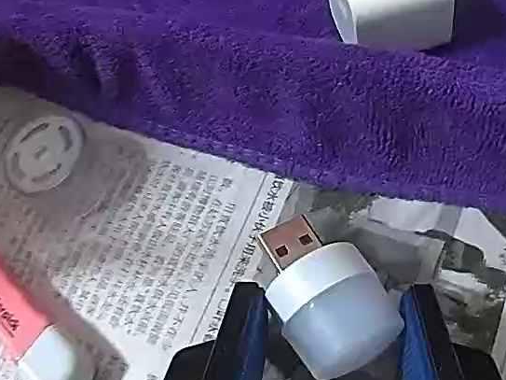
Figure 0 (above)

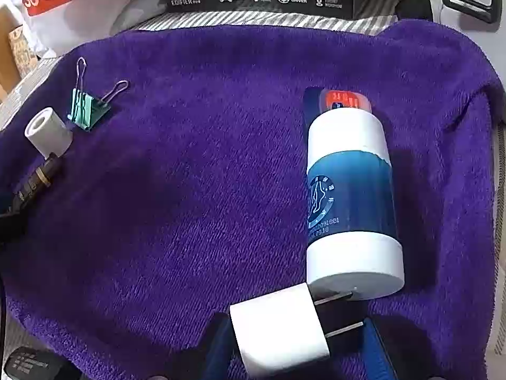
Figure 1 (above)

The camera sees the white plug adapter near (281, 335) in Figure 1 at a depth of 103 mm.
